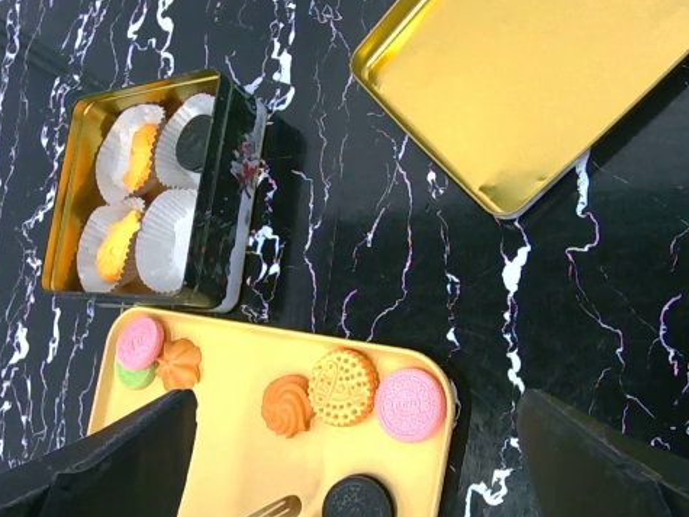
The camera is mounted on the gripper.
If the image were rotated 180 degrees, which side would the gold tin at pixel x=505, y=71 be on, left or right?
Left.
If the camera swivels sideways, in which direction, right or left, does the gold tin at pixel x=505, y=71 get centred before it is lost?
Right.
